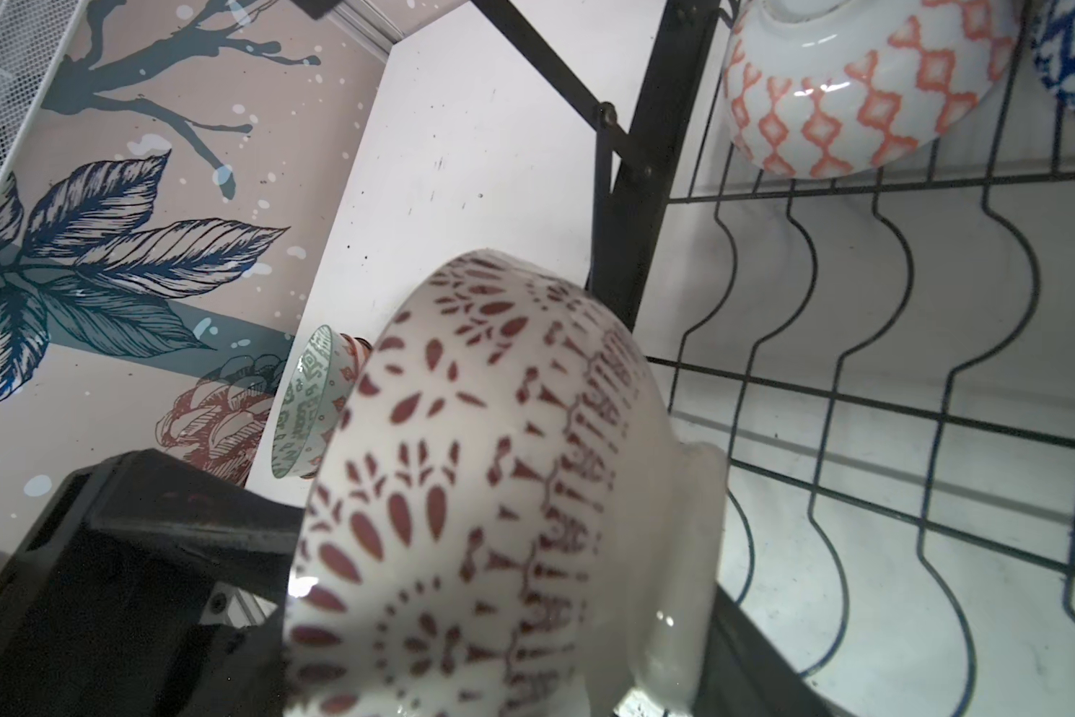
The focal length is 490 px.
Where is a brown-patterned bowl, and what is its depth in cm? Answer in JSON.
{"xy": [513, 534], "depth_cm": 7.3}
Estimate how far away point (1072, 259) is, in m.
0.17
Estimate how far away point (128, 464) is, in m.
0.13
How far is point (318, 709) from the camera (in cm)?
7.0
